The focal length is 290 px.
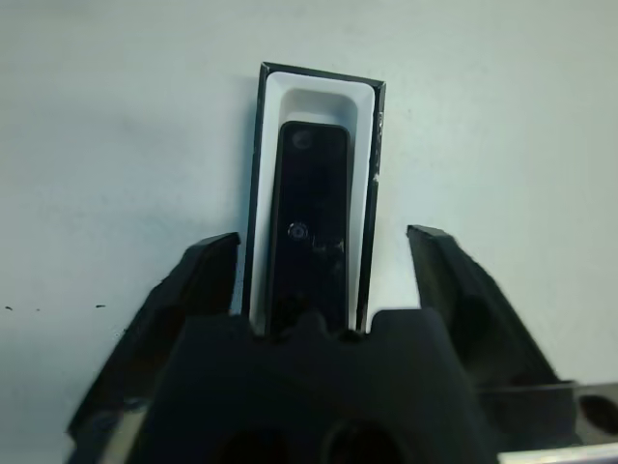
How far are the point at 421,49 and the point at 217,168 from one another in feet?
0.366

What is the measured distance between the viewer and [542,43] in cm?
14.8

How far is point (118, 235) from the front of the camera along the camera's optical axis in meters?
0.119

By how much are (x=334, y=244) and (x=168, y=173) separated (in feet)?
0.250

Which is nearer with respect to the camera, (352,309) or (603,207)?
(352,309)

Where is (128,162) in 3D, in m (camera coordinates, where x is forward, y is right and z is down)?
(0.118, -0.079, -0.035)

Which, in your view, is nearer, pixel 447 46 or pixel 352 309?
pixel 352 309

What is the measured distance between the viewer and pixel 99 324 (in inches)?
4.66

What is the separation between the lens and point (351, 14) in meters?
0.131

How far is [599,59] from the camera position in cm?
15.5

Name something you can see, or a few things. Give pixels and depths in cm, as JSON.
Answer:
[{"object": "box", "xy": [365, 116], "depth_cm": 11.2}]

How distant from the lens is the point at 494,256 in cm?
14.7

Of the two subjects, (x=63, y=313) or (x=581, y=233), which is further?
(x=581, y=233)

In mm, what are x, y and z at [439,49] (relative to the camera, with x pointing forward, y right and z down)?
(138, 59, -96)

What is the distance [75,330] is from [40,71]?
0.107m

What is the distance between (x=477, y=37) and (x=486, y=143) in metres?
0.053

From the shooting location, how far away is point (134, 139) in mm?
118

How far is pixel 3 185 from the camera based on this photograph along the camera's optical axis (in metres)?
0.111
